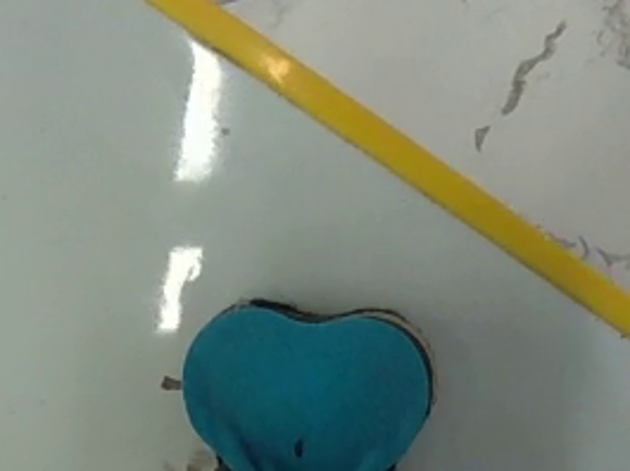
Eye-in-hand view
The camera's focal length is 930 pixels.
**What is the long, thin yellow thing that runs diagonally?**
A yellow strip or edging

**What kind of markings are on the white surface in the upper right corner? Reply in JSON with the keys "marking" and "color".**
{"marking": "irregular marble-like veins", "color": "grey"}

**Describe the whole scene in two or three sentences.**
A blue, rounded object with a dip in its top edge sits at the bottom of the view, over a glossy pale surface with bright light reflections. A yellow strip runs diagonally across the upper right, and beyond it is a white surface with grey veining.

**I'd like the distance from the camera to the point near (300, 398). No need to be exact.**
12 cm

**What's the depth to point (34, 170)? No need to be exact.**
14 cm

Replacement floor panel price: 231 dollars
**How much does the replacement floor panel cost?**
The replacement floor panel costs 231 dollars.

